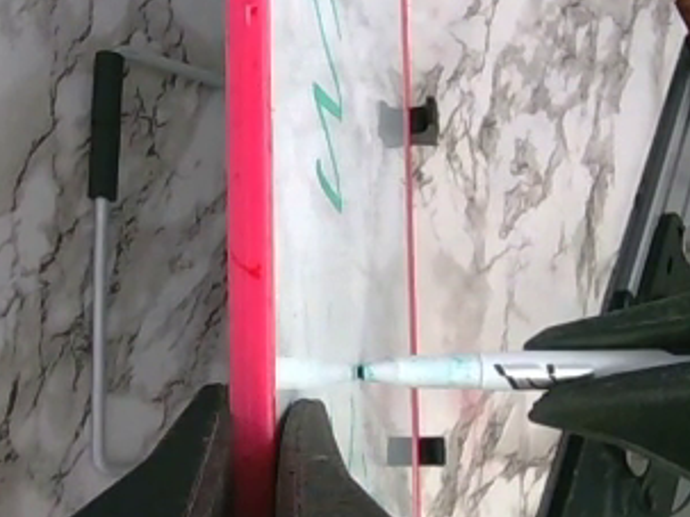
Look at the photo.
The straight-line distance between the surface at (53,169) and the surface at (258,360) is 200 millimetres.
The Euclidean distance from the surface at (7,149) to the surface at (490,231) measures 286 millimetres.
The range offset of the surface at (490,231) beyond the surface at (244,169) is 372 millimetres.
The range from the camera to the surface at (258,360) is 125 millimetres.
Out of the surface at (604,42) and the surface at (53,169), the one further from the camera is the surface at (604,42).
